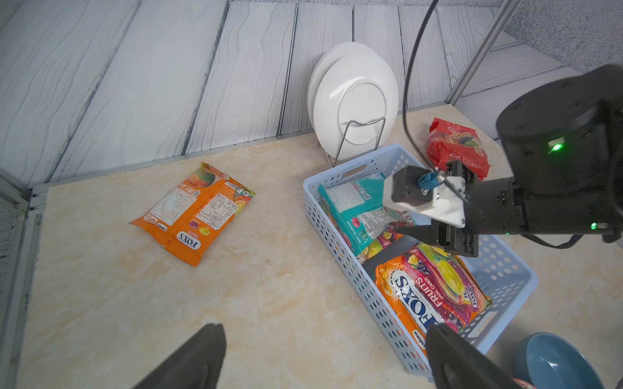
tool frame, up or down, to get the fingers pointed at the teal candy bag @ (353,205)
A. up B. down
B.

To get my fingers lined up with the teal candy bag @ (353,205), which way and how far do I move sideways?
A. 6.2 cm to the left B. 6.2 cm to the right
B.

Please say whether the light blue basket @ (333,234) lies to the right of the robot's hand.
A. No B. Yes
B.

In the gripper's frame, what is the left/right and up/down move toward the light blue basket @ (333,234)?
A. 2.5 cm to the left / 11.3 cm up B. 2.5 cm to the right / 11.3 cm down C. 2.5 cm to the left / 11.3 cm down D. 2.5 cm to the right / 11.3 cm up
B.

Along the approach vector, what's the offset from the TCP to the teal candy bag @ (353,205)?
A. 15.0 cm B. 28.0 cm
B.

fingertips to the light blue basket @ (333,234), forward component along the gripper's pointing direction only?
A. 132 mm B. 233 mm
B.

